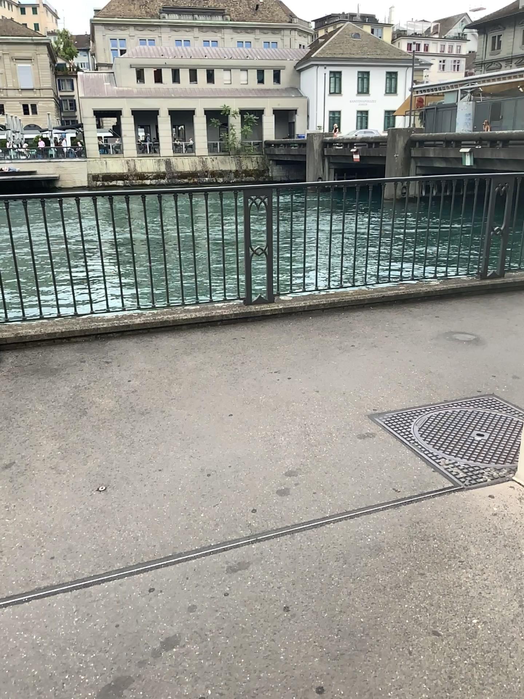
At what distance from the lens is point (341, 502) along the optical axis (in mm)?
2424

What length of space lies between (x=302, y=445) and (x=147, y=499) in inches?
32.7

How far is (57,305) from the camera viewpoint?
4824 mm

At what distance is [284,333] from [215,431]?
5.32 ft

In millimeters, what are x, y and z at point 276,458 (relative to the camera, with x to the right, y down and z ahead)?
(71, 562, 2793)

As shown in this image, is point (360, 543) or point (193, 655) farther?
point (360, 543)

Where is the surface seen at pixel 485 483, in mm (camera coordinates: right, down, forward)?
(976, 613, 2521)

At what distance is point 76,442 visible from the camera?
9.82ft

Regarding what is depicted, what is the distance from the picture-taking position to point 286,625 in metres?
1.81

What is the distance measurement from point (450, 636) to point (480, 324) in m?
3.33

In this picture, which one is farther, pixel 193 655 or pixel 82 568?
pixel 82 568

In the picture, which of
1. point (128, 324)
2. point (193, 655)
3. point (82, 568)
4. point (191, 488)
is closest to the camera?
point (193, 655)

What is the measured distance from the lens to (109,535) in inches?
89.6

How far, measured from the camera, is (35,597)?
1.98 metres

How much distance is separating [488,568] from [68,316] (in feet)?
12.4

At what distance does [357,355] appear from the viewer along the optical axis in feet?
13.3

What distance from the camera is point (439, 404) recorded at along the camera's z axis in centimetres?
327

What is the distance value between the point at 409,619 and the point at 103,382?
249 cm

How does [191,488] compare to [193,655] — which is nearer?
[193,655]

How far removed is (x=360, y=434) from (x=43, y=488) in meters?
1.55

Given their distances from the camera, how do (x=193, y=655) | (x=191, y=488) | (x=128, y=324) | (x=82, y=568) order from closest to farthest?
1. (x=193, y=655)
2. (x=82, y=568)
3. (x=191, y=488)
4. (x=128, y=324)

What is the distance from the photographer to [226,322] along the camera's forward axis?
4.84m

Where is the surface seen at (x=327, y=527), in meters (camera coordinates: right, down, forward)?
(0.26, 0.72, 2.27)
